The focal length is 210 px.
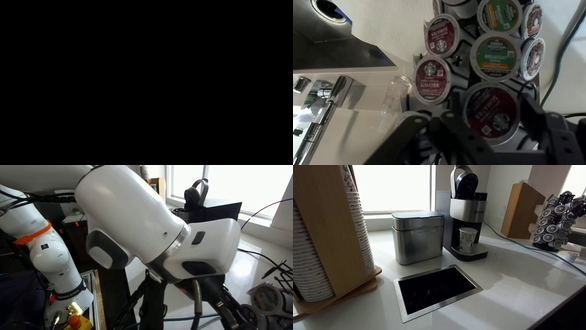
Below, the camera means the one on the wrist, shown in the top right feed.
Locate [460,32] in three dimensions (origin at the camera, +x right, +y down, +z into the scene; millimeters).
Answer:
(21, -48, 198)

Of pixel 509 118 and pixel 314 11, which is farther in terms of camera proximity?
pixel 314 11

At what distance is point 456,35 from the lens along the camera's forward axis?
198 mm

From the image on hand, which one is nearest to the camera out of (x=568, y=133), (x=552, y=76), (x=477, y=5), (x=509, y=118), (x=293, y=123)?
(x=568, y=133)

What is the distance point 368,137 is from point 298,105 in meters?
0.439

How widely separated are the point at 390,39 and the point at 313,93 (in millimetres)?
641

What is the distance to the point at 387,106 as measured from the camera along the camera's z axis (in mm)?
690

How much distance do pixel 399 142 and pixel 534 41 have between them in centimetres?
17.2

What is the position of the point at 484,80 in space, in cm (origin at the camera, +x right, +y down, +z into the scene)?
(4.2, -0.2, 18.7)

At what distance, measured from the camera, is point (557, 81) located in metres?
0.493

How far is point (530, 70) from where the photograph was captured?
0.708 ft

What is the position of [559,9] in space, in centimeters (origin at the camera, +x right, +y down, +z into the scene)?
(19.1, -11.7, 31.7)

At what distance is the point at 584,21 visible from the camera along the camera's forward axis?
1.076 ft

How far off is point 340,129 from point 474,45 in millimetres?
812

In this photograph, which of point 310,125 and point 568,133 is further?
point 310,125

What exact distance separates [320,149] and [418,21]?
0.740 metres

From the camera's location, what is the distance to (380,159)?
8.9 cm

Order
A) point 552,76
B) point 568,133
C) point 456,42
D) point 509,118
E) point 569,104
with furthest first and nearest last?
point 569,104, point 552,76, point 456,42, point 509,118, point 568,133

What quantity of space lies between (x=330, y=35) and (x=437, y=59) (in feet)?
2.636

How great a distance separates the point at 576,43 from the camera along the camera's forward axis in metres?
0.375

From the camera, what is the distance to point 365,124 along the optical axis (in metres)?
0.796

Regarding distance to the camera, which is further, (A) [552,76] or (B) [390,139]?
(A) [552,76]

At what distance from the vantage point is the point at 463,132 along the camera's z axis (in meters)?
0.099
